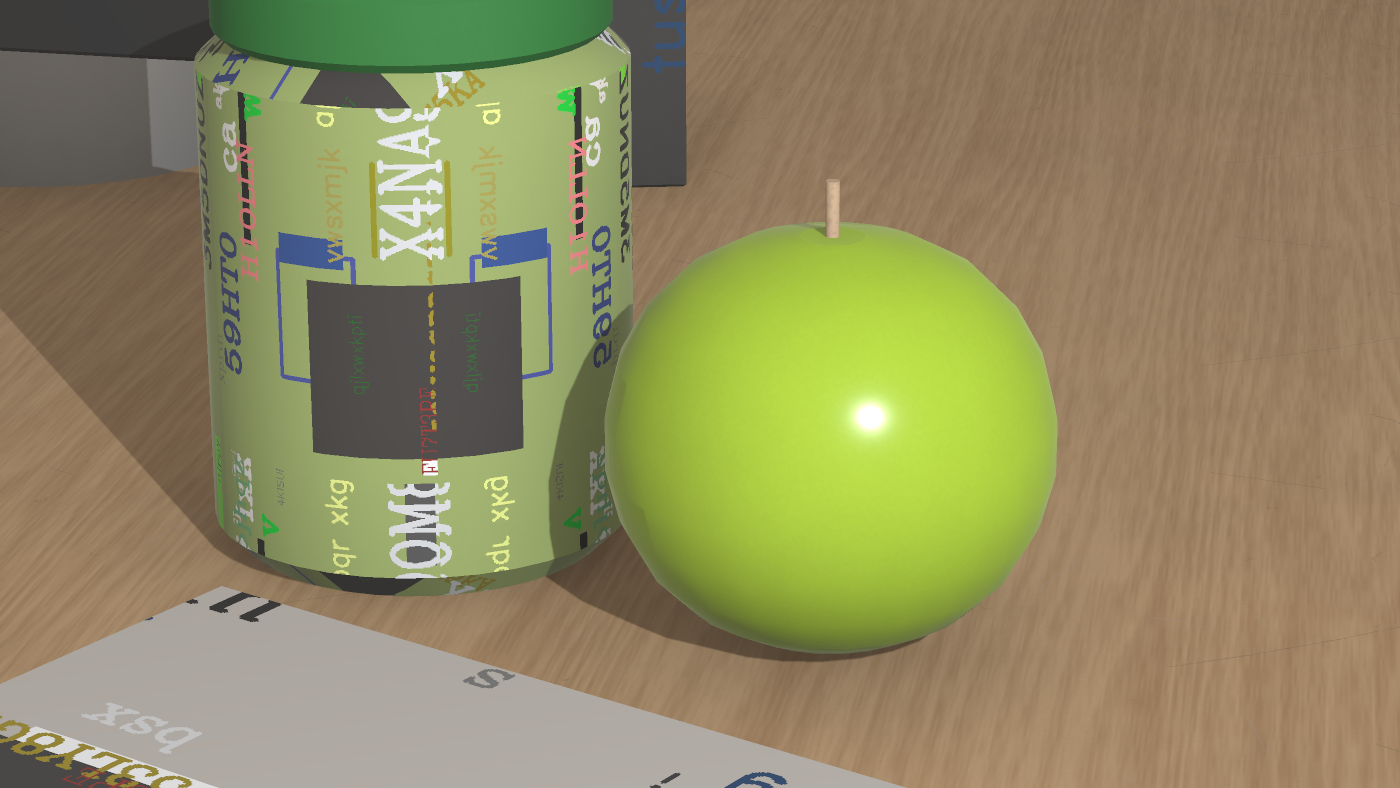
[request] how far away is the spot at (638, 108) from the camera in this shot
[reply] 0.952 metres
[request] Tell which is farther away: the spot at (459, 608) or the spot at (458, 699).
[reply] The spot at (459, 608)
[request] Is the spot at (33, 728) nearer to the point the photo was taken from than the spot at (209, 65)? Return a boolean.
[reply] True
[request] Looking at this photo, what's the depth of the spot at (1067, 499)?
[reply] 0.739 metres
